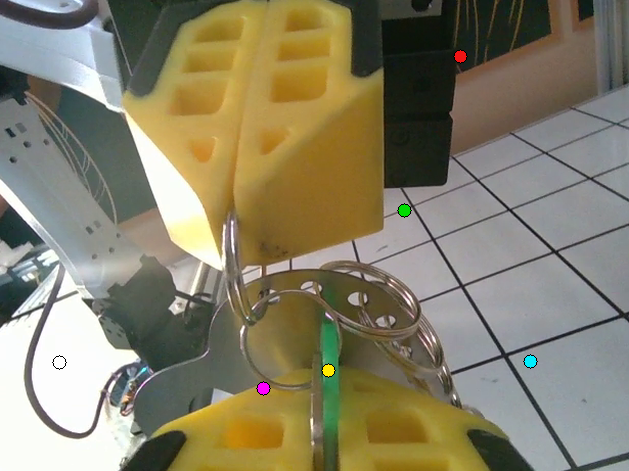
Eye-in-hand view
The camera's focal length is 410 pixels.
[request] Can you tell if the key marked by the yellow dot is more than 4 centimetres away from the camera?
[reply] yes
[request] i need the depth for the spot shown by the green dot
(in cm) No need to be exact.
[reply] 60 centimetres
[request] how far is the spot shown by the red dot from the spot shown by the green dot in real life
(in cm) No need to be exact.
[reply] 28 centimetres
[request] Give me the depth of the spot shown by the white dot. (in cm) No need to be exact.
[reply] 65 centimetres
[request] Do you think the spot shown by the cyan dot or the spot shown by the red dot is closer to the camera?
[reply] the spot shown by the cyan dot
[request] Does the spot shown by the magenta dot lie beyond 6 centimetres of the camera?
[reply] yes
